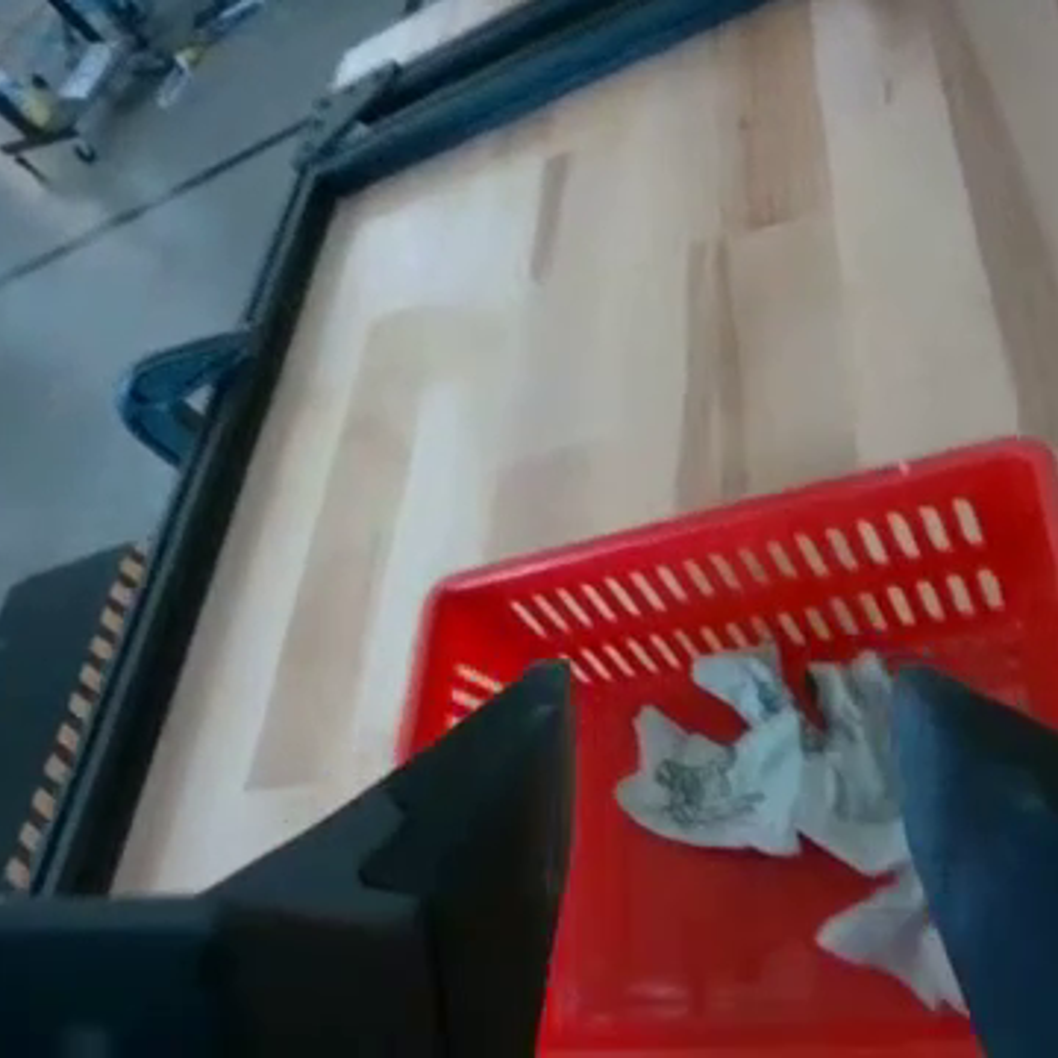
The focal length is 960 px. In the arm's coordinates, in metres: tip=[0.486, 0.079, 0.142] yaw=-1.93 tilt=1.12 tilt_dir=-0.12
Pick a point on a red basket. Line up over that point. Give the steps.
Red basket: pixel (759, 574)
Going straight down, the gripper lands at: (972, 984)
Offset right in the picture ≈ -0.022 m
Offset up in the picture ≈ 0.084 m
Picture right, in the arm's axes = (cos(yaw), sin(yaw)) = (cos(-1.93), sin(-1.93)) = (-0.352, -0.936)
Picture up, in the arm's axes = (-sin(yaw), cos(yaw)) = (0.936, -0.352)
Move = offset right × picture right + offset up × picture up = -0.022 × (-0.352, -0.936) + 0.084 × (0.936, -0.352) = (0.086, -0.009) m
New position = tip + move = (0.486, 0.079) + (0.086, -0.009) = (0.572, 0.070) m
Distance to move = √(0.086² + (-0.009)²) = 0.086 m
Lined up before the move (within 0.02 m)? 0.086 ≥ 0.02, so no
